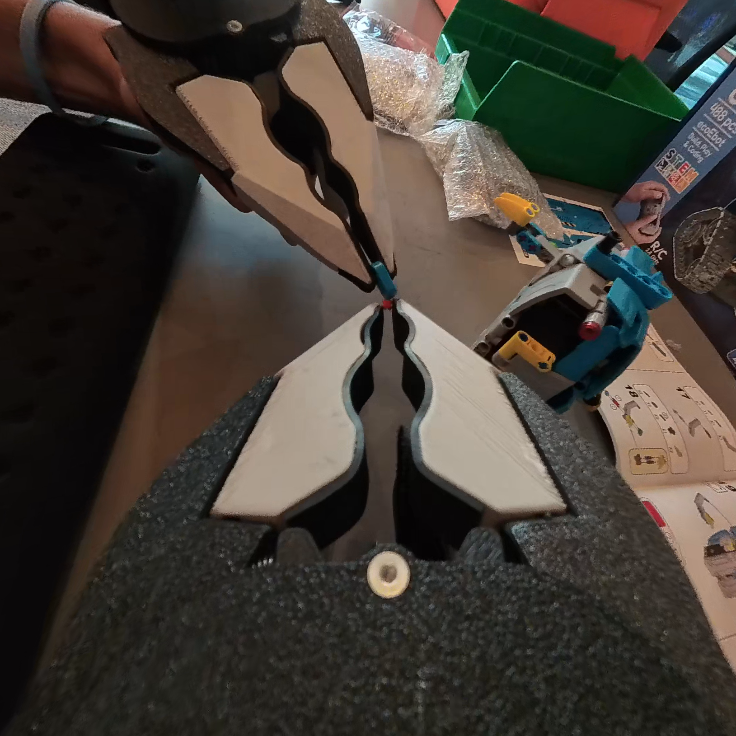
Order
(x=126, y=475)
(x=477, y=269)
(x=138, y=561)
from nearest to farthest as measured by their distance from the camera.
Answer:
(x=138, y=561), (x=126, y=475), (x=477, y=269)

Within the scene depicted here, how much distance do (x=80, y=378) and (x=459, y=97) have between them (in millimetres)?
453

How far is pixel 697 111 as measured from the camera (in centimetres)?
32.8

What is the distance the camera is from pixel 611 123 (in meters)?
0.37

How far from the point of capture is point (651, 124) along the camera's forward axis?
37.0 cm

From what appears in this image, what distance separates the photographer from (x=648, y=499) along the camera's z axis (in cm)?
23.2

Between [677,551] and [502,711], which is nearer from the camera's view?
[502,711]

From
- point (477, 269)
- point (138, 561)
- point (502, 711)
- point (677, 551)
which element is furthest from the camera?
point (477, 269)

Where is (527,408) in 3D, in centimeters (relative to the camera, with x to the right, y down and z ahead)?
(3.8, 0.9, 8.3)

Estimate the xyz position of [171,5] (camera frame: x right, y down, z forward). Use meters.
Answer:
(-0.073, -0.137, 0.133)

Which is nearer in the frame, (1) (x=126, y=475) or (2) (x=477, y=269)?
(1) (x=126, y=475)

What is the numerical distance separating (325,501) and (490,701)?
3.7 cm

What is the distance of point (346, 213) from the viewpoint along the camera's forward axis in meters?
0.17

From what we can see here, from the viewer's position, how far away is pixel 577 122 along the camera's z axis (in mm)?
366

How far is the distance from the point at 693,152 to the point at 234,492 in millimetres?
512

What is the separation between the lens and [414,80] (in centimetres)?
36.9

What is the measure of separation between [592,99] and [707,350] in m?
0.28

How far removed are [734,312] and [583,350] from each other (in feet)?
1.01

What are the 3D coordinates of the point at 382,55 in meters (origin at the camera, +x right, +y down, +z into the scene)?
(0.016, -0.343, 0.372)

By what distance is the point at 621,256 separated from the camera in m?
0.17

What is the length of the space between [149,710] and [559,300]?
169 millimetres

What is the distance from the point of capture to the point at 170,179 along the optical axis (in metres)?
0.24

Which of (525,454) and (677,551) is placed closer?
(525,454)
